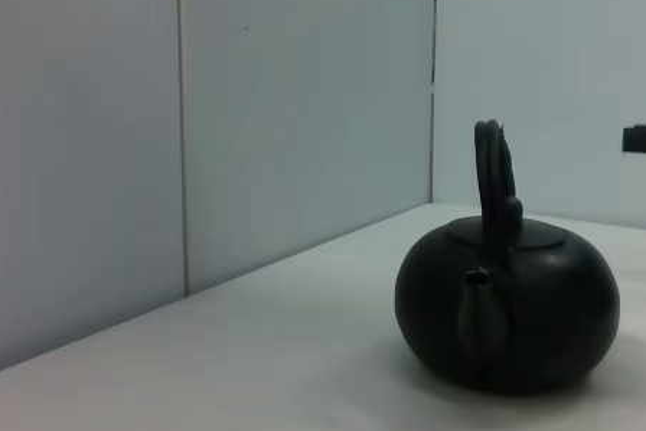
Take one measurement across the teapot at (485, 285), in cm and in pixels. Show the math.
Real size ≈ 11.2 cm
Opposite edges: (409, 345), (559, 228)
Size in the image = √((559 − 409)² + (345 − 228)²) = 190 px
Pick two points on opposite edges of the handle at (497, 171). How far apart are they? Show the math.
Real size ≈ 7.8 cm
Opposite edges: (492, 120), (506, 253)
Size in the image = √((506 − 492)² + (253 − 120)²) = 134 px
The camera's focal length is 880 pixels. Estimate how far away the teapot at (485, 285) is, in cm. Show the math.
Depth = focal length × real size ÷ size in the image = 880 × 11.2 ÷ 190 = 51.9 cm
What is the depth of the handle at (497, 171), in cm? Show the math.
Depth = focal length × real size ÷ size in the image = 880 × 7.8 ÷ 134 = 51.2 cm
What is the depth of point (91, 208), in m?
0.617
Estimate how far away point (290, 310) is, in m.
0.667
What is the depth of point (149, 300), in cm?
67.3
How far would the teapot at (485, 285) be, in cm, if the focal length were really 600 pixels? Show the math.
Depth = focal length × real size ÷ size in the image = 600 × 11.2 ÷ 190 = 35.4 cm
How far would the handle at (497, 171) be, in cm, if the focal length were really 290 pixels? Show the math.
Depth = focal length × real size ÷ size in the image = 290 × 7.8 ÷ 134 = 16.9 cm
